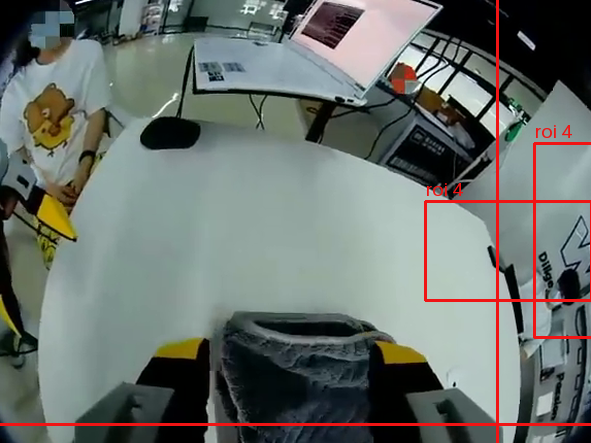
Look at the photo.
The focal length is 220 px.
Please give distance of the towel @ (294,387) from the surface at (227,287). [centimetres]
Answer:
~11.8 cm
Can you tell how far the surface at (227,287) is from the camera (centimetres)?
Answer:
~20.4 cm
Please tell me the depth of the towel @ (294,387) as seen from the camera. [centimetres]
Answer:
~12.4 cm
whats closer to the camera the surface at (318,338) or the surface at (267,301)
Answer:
the surface at (318,338)
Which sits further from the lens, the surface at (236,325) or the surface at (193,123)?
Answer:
the surface at (193,123)
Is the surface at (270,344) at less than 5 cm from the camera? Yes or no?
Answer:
no
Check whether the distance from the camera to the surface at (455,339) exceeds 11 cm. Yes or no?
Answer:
yes
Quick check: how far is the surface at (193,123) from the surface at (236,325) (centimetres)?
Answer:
~32.0 cm
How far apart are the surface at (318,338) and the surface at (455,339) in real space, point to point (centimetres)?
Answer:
~32.6 cm
